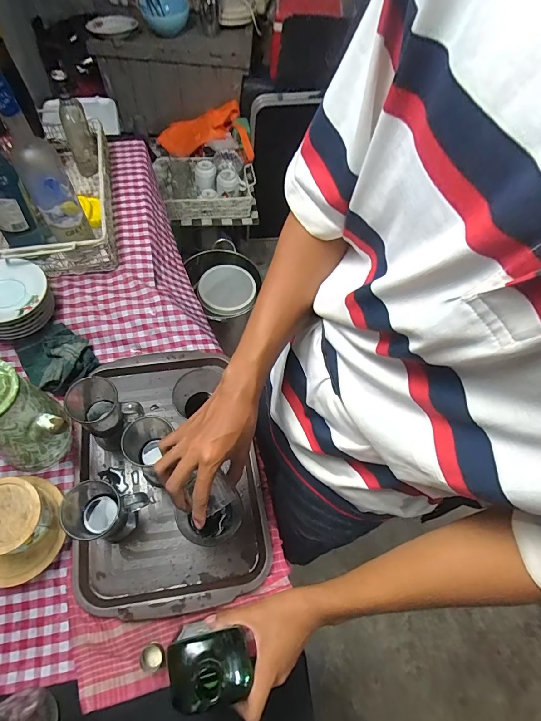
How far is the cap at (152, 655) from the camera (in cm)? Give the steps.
Endpoints: (152, 642), (152, 673)
Actual size ≈ 4.4 cm
Apparent size = 673 − 642 = 31 px
Focal length ≈ 360 px
Distance from the camera = focal length × actual size / apparent size = 360 × 4.4 / 31 = 51.1 cm
